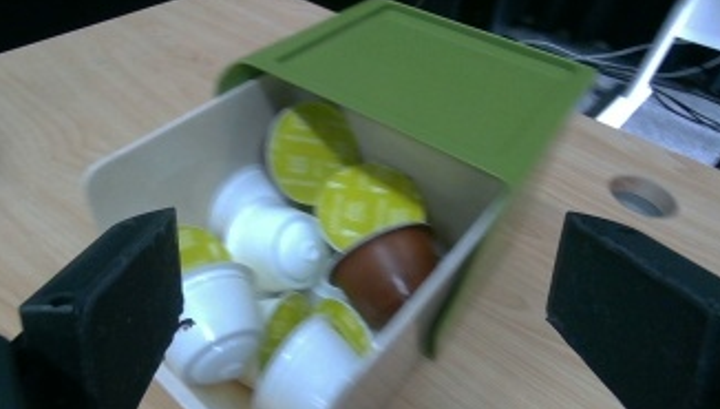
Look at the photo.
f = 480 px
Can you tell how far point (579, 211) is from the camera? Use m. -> 0.376
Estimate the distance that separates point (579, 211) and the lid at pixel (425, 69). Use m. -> 0.197
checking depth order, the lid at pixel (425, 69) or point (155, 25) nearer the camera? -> lid at pixel (425, 69)
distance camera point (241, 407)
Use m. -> 0.205
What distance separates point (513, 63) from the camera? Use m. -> 0.264
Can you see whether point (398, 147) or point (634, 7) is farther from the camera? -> point (634, 7)
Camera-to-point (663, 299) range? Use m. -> 0.072
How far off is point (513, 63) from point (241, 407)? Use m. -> 0.219
